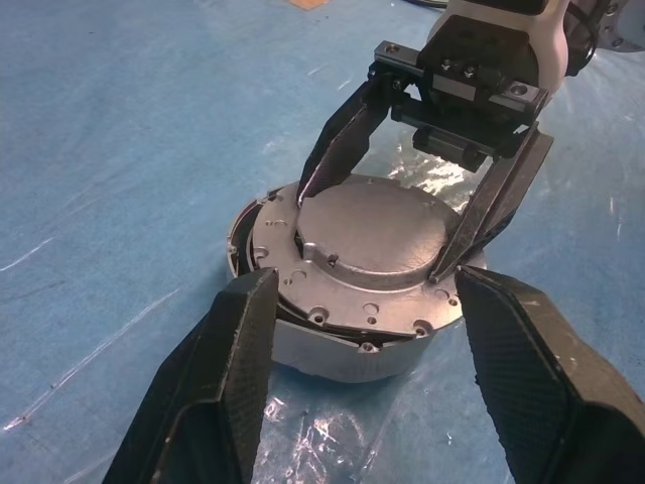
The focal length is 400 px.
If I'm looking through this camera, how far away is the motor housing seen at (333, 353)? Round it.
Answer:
5 inches
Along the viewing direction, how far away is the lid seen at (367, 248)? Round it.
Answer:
6 inches
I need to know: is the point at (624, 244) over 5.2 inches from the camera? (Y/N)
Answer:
Y
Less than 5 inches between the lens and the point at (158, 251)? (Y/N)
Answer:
N
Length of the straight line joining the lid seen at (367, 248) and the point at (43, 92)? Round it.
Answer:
9 inches
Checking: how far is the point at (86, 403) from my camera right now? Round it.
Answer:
6 inches
